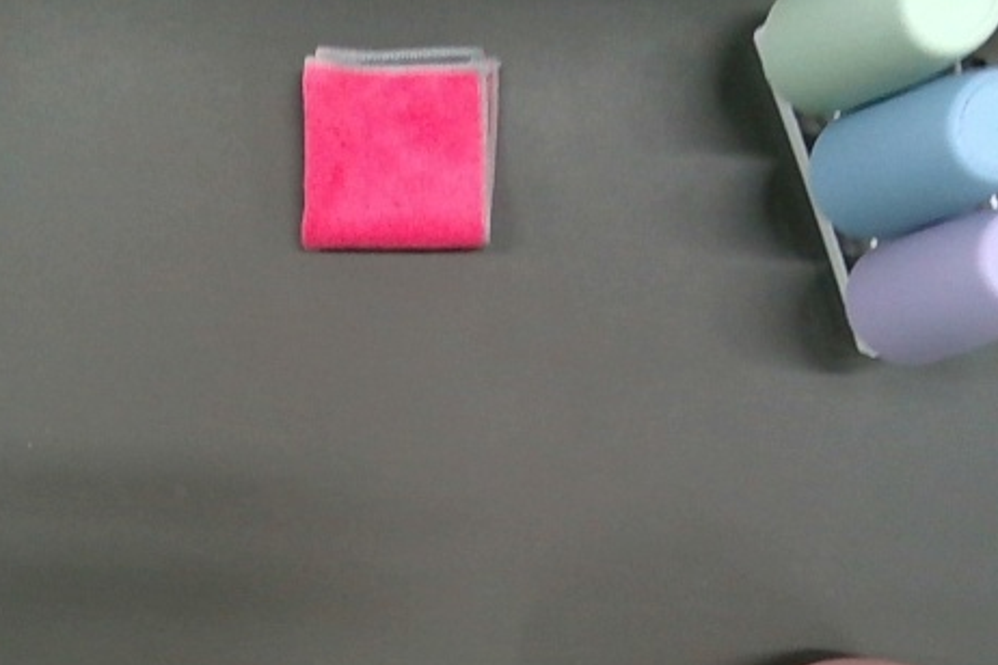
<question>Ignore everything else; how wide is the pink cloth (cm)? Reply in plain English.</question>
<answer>A gripper closing on the pink cloth needs an opening of about 12.0 centimeters.</answer>
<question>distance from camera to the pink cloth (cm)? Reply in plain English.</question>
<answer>In this image, the depth of the pink cloth is roughly 52.5 centimeters.</answer>
